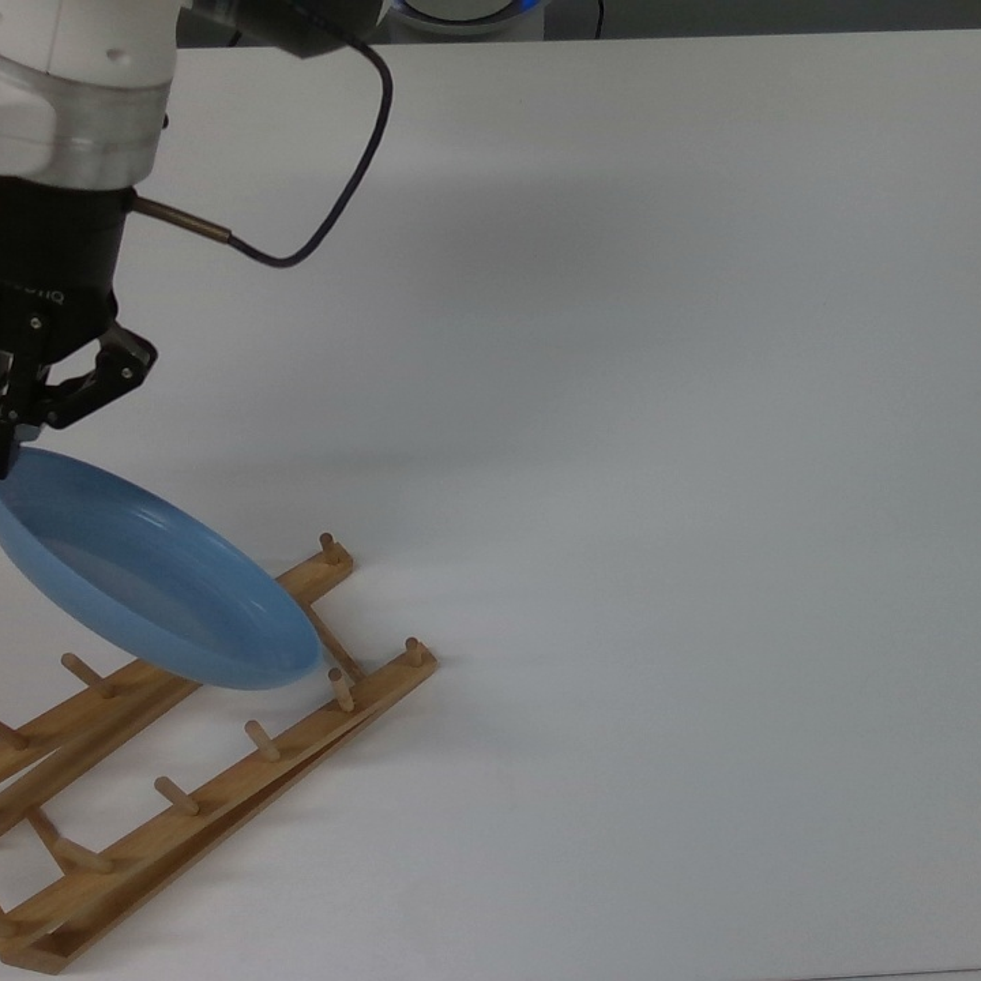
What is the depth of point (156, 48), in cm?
48.8
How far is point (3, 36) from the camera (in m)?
0.462
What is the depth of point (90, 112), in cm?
48.2
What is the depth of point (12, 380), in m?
0.576
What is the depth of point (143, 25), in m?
0.477
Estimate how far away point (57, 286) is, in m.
0.533
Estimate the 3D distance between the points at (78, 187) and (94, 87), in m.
0.054
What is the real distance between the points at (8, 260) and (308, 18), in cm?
17.1
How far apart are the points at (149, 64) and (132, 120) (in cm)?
2.4
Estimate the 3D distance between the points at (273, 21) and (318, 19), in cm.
2.4
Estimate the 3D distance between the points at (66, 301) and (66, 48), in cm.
13.0
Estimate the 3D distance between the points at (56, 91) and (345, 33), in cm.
14.6
